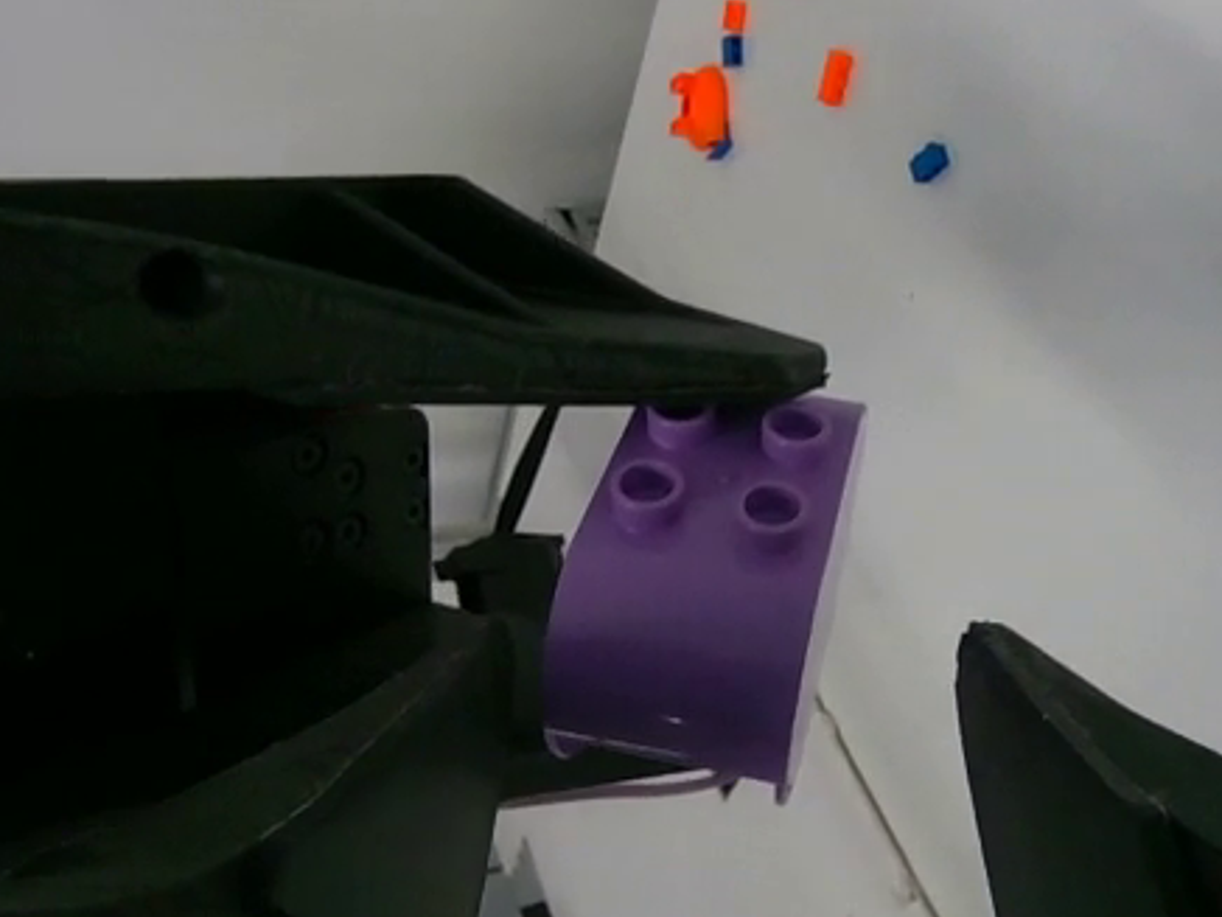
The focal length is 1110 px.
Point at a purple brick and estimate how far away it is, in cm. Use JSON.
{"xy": [688, 626], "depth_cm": 13.1}
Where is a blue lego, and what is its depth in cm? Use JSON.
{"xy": [931, 164], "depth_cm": 45.9}
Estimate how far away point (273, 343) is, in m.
0.133
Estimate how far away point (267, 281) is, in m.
0.132
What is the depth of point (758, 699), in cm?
13.0
